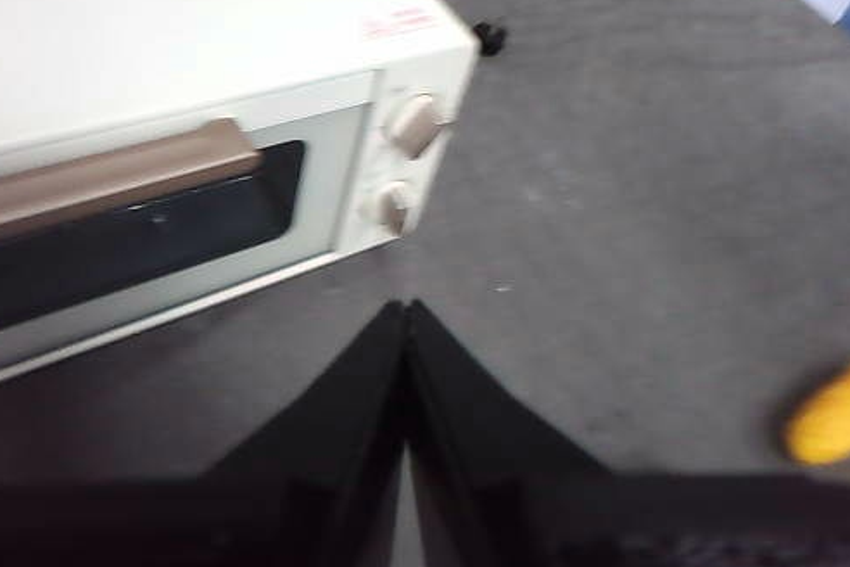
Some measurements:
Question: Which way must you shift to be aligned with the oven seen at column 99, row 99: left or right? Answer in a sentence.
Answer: To reach the oven seen at column 99, row 99, the hand has to go left.

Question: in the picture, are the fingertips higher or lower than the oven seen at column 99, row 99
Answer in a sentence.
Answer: The fingertips are lower in the picture.

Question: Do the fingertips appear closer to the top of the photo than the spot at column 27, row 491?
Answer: Yes.

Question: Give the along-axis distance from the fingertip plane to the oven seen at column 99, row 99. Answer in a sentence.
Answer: Along the gripper's pointing direction, the oven seen at column 99, row 99 lies ahead of the fingertips by 0.220m.

